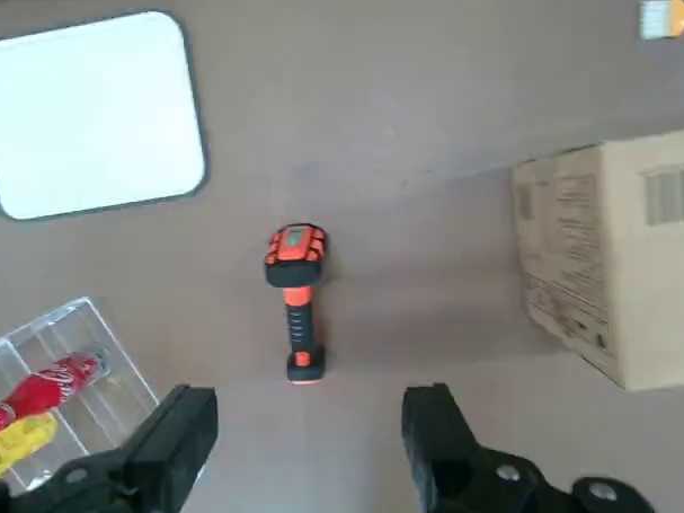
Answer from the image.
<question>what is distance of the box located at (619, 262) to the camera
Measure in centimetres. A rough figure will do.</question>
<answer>~34 centimetres</answer>
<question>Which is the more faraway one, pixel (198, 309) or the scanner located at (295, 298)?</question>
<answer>pixel (198, 309)</answer>
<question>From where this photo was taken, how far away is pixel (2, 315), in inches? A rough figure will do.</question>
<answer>~25 inches</answer>
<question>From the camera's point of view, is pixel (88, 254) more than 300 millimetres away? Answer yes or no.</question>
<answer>yes</answer>
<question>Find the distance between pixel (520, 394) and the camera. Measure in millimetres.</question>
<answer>~596 millimetres</answer>
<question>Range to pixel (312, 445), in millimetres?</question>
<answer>~629 millimetres</answer>
